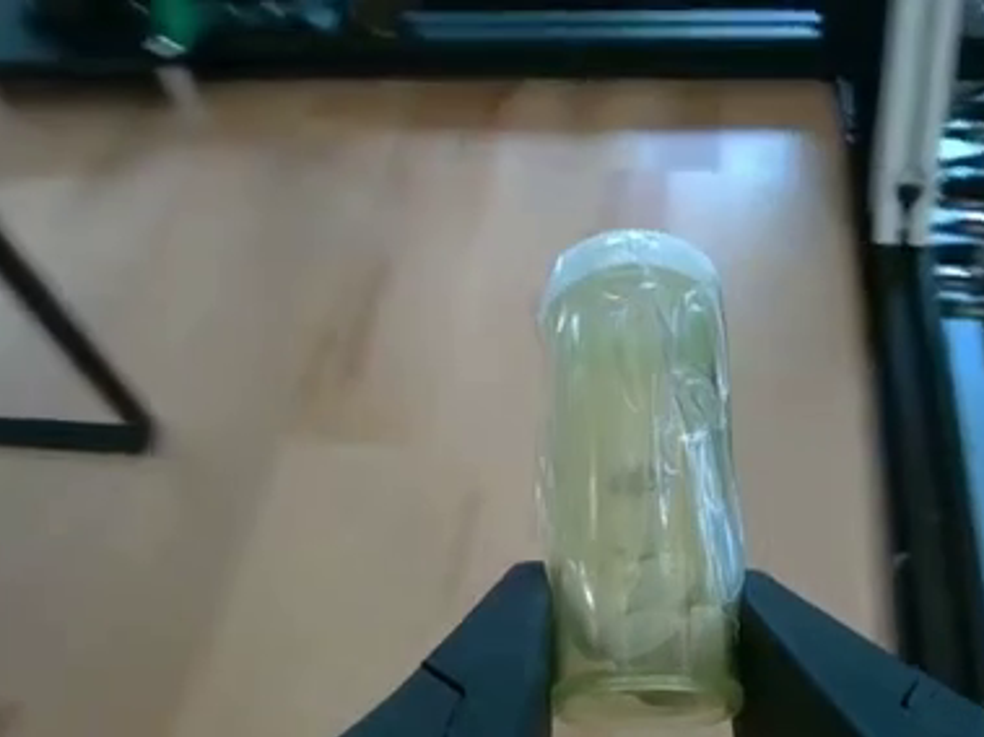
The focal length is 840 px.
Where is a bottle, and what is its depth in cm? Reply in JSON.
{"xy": [637, 483], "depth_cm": 10.4}
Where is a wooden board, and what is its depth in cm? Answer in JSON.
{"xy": [22, 608], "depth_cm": 24.8}
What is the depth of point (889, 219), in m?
0.308
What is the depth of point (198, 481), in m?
0.271
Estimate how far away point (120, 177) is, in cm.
36.6
